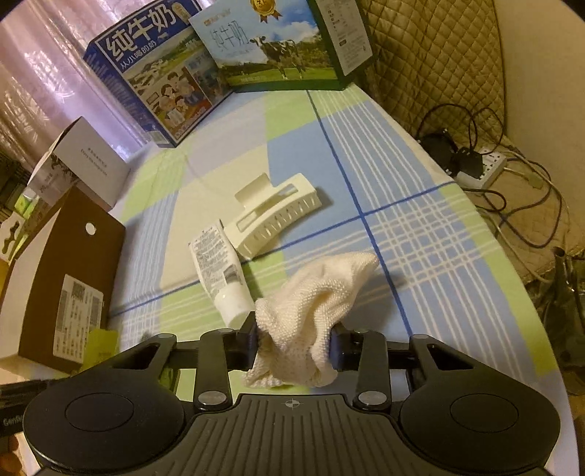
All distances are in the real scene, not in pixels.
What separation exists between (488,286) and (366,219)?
10.8 cm

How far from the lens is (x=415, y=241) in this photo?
187 mm

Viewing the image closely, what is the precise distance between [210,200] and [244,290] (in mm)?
150

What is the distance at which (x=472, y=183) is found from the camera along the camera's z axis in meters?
0.488

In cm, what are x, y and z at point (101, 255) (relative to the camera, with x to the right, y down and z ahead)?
(-25.0, 0.5, 28.9)

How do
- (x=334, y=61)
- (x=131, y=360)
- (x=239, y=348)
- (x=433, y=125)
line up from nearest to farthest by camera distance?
(x=131, y=360) < (x=239, y=348) < (x=334, y=61) < (x=433, y=125)

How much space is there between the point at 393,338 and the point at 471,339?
2.05 inches

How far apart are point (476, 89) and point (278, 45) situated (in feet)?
1.543

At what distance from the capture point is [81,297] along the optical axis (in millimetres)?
238

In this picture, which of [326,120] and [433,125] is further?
[433,125]

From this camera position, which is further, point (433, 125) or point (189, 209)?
point (433, 125)

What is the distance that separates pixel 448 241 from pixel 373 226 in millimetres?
60

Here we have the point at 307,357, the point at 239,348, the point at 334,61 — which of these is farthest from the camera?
the point at 334,61

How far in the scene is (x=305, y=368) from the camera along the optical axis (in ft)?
0.357

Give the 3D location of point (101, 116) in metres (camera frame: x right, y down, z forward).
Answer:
(-1.022, -0.718, 1.039)

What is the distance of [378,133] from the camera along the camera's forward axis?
25.8cm

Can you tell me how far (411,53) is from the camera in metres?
0.386

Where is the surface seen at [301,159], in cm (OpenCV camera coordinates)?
(0.8, -9.8, 27.9)

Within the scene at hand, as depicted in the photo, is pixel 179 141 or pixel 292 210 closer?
pixel 292 210

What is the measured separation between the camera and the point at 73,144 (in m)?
0.334

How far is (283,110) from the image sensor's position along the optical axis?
0.350 m

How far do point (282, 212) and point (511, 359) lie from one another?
19.9 cm

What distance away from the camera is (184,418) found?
0.044 m
